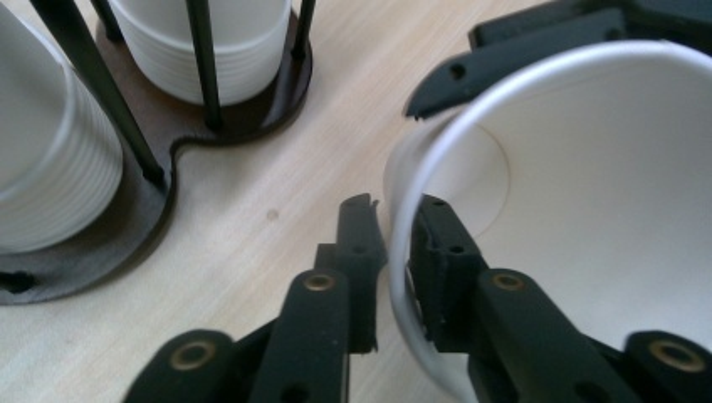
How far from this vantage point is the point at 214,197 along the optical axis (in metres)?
0.184

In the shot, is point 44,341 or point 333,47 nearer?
point 44,341

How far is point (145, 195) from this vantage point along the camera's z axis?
0.539 feet

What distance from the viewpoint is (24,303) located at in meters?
0.143

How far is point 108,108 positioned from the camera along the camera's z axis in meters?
0.105

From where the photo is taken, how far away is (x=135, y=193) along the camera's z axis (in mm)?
163

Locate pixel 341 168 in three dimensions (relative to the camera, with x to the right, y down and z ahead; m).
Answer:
(-0.008, -0.019, 0.208)

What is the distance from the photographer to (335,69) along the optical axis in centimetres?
22.4

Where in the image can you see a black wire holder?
(126, 227)

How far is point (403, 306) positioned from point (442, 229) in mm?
20

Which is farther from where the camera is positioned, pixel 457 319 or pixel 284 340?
pixel 457 319

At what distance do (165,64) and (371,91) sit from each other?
117 millimetres

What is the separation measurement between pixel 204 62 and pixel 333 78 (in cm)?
10.1

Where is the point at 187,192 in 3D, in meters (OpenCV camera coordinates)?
(-0.084, -0.005, 0.180)

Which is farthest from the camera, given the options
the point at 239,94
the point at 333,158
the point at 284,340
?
the point at 333,158

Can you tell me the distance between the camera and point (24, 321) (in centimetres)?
14.9

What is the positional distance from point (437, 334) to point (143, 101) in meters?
0.172

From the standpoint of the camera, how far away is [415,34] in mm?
250
